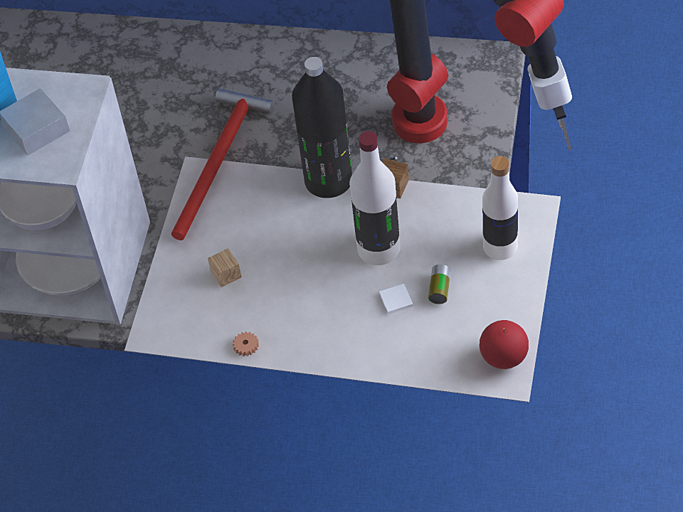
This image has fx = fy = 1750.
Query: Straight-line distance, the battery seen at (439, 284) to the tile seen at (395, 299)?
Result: 0.08 meters
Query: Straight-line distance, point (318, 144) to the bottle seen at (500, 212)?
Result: 0.34 meters
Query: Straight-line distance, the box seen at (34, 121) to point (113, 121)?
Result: 0.17 meters
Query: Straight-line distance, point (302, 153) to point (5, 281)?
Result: 0.57 meters
